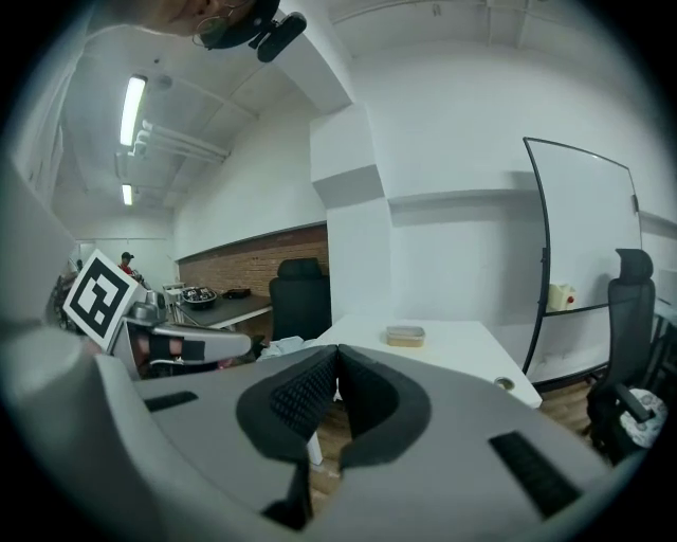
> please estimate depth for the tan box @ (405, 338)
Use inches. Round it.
Around 23 in
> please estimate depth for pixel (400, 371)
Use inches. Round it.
Around 3 in
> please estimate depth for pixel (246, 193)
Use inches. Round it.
Around 59 in
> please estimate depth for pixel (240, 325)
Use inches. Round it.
Around 77 in
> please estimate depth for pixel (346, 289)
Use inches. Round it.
Around 40 in
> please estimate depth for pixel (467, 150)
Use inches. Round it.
Around 25 in
